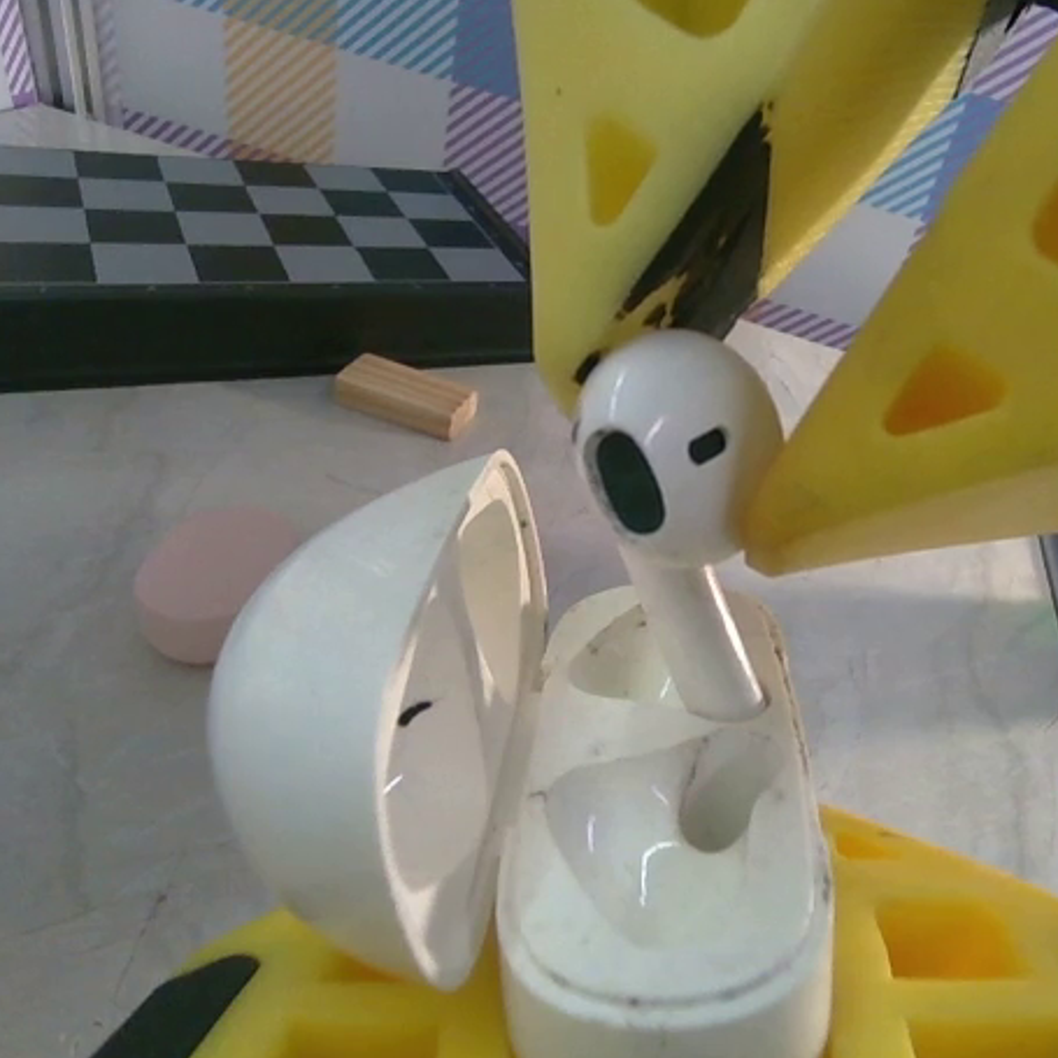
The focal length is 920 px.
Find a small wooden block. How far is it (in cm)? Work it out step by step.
Location: (405, 394)
Edges: (337, 373), (474, 419)
Size in pixels = sqrt((474 - 337)^2 + (419 - 373)^2) = 145 px
True size: about 6.6 cm
Distance from the camera = focal length * true size / size in pixels = 920 * 6.6 / 145 = 41.9 cm
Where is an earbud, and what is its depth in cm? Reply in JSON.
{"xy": [661, 452], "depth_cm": 5.3}
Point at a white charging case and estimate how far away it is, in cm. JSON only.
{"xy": [635, 887], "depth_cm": 5.4}
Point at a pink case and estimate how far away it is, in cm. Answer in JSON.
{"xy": [203, 584], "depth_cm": 29.3}
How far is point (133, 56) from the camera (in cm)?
68.9
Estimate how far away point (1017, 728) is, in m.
0.362
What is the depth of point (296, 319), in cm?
42.9
